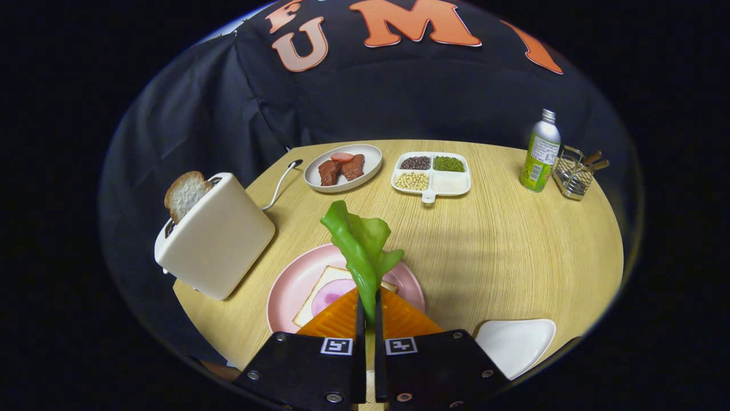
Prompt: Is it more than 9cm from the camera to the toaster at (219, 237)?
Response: Yes

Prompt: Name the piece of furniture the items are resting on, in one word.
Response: Table

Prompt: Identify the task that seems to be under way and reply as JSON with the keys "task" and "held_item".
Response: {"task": "assembling a sandwich", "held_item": "green lettuce leaf"}

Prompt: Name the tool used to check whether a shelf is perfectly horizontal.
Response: A spirit level

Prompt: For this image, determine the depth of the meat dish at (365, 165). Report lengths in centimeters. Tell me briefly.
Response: 45.4cm.

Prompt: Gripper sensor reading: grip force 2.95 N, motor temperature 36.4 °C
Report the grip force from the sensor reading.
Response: 2.95 N

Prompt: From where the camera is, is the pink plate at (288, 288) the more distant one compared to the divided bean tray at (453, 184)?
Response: No

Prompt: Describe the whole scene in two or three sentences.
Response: A gripper with orange fingers holds a green leaf over a pink plate with a slice of bread and a round pink slice on it. Around it on a light wooden table are a cream toaster with bread in it, a plate of brown meat, a divided white dish of beans, a green and silver bottle and a small wire basket. Dark fabric with large orange and pink letters hangs behind the table.

